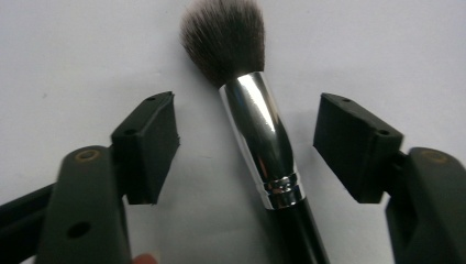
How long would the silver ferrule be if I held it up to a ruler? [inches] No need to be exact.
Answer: 2
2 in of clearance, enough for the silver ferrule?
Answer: yes
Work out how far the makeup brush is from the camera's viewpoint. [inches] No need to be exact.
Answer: 3
